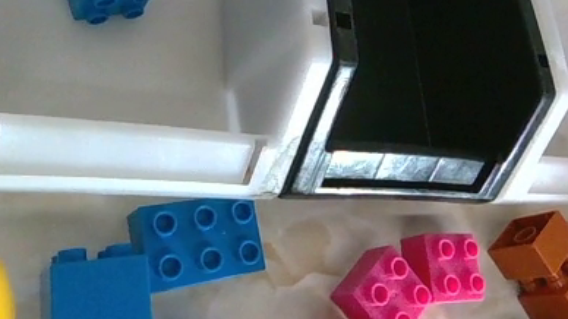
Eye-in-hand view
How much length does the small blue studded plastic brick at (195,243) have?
I'd put the small blue studded plastic brick at (195,243) at 48 millimetres.
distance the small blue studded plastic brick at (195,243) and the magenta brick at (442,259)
Looks like 121 millimetres.
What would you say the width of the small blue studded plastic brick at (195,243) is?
Approximately 31 millimetres.
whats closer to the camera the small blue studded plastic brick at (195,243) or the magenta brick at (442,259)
The small blue studded plastic brick, it seems.
